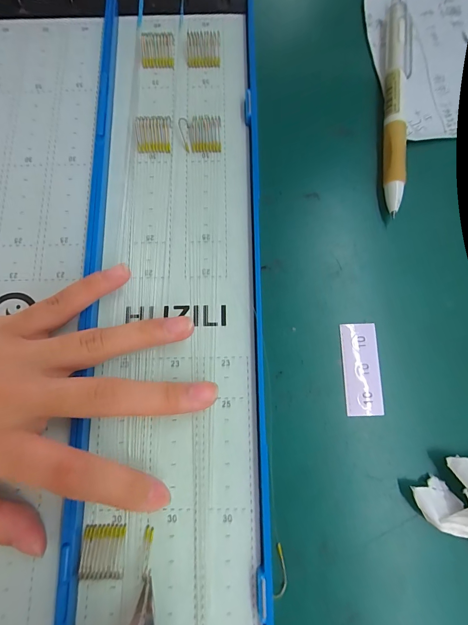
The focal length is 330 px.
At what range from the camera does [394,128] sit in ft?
0.611

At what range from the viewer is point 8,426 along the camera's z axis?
128 mm

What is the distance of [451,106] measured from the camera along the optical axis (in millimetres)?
201

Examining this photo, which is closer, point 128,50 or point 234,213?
point 234,213

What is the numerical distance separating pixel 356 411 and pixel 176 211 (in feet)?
0.466

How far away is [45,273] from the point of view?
174 millimetres

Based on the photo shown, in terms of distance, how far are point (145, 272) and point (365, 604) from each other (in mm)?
187

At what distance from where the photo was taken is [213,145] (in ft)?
0.621

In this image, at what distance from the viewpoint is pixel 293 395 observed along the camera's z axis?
0.167 metres

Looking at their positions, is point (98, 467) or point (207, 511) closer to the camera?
point (98, 467)

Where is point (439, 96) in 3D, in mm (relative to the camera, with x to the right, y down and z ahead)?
(123, -130, 204)

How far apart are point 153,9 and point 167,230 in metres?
0.150

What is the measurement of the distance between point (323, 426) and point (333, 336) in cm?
4.6

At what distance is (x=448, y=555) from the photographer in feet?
0.515

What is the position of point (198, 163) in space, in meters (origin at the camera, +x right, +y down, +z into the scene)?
(-0.021, -0.086, 0.190)

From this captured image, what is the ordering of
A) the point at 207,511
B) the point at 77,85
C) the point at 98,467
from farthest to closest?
the point at 77,85, the point at 207,511, the point at 98,467

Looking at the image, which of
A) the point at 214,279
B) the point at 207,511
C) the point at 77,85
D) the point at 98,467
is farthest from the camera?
the point at 77,85

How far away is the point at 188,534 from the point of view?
0.148 meters

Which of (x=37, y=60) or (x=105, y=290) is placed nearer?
(x=105, y=290)

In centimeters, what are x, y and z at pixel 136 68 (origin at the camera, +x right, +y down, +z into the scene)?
(-6.0, -14.9, 20.2)

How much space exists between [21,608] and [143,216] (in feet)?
0.635

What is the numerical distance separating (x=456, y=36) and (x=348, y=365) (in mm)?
223

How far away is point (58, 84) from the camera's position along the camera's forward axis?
20.2 cm
